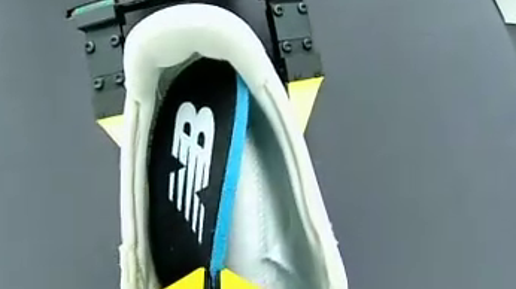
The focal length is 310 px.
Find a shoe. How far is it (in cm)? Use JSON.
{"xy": [219, 191], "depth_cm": 11.2}
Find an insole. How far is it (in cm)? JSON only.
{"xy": [197, 142], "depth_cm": 12.1}
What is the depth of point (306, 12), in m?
0.151
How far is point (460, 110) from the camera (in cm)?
18.6
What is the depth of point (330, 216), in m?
0.188
